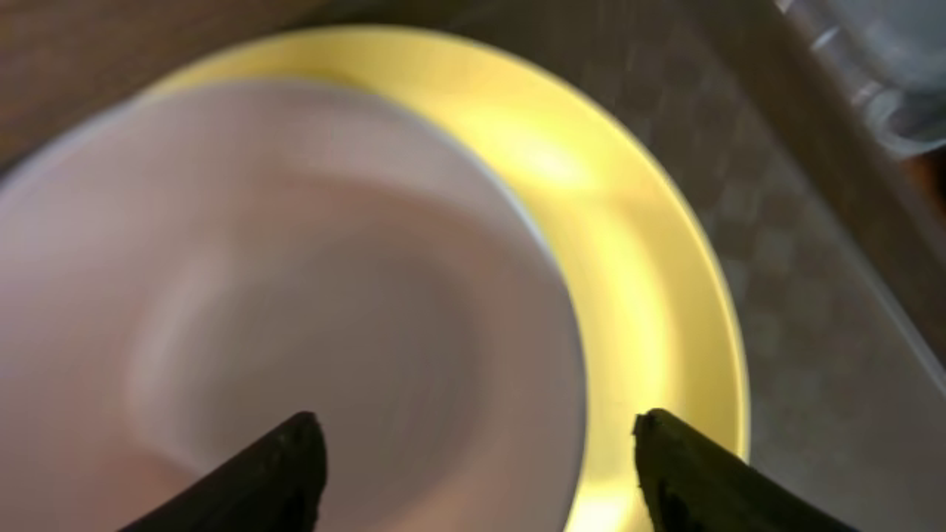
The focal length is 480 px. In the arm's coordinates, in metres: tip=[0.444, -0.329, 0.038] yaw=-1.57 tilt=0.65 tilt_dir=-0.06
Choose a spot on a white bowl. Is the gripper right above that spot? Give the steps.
White bowl: at (296, 325)
Where the gripper would land: (465, 414)
Error right in the picture ≈ -0.048 m
Error up in the picture ≈ 0.023 m
Picture right, in the arm's axes = (cos(yaw), sin(yaw)) = (cos(-1.57), sin(-1.57)) = (0.001, -1.000)
Picture up, in the arm's axes = (-sin(yaw), cos(yaw)) = (1.000, 0.001)
Move = error right * picture right + error up * picture up = -0.048 * (0.001, -1.000) + 0.023 * (1.000, 0.001) = (0.023, 0.048) m
Goal = tip + move = (0.444, -0.329) + (0.023, 0.048) = (0.467, -0.281) m
Distance to move = sqrt(0.023^2 + 0.048^2) = 0.053 m
Lined up (within 0.02 m)? 0.053 >= 0.02, so no
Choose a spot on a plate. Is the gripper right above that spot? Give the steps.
Plate: at (659, 296)
Where the gripper would land: (465, 414)
Error right in the picture ≈ 0.052 m
Error up in the picture ≈ 0.032 m
Picture right, in the arm's axes = (cos(yaw), sin(yaw)) = (cos(-1.57), sin(-1.57)) = (0.001, -1.000)
Picture up, in the arm's axes = (-sin(yaw), cos(yaw)) = (1.000, 0.001)
Move = error right * picture right + error up * picture up = 0.052 * (0.001, -1.000) + 0.032 * (1.000, 0.001) = (0.032, -0.052) m
Goal = tip + move = (0.444, -0.329) + (0.032, -0.052) = (0.476, -0.381) m
Distance to move = sqrt(0.032^2 + (-0.052)^2) = 0.061 m
Lined up (within 0.02 m)? 0.061 >= 0.02, so no
